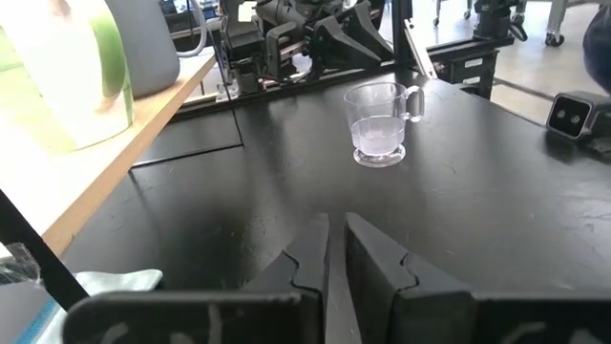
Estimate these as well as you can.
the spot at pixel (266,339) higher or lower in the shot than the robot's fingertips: lower
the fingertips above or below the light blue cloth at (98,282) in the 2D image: above
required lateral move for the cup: right
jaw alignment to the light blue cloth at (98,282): 19.3cm left, then 12.3cm down
